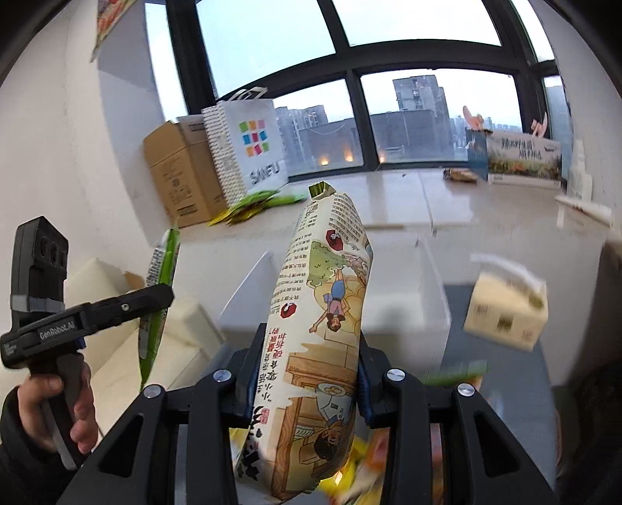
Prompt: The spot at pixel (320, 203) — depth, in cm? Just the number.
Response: 13.5

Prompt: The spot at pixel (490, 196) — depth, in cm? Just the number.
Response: 43.8

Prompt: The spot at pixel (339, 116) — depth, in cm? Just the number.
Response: 82.2

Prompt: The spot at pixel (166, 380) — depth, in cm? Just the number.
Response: 69.8

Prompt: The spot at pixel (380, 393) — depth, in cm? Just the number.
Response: 7.1

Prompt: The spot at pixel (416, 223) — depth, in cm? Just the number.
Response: 40.1

